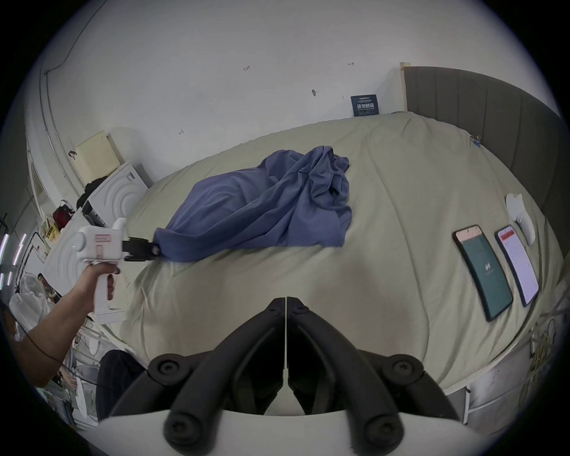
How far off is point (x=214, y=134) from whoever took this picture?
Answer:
100.8 centimeters
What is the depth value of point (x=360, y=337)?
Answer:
15.9 centimeters
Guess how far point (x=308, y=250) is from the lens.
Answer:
26.9 centimeters
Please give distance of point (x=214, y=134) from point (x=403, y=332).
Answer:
133.5 centimeters
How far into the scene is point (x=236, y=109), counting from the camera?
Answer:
89.2 centimeters
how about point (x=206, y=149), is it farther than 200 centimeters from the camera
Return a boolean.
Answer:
False
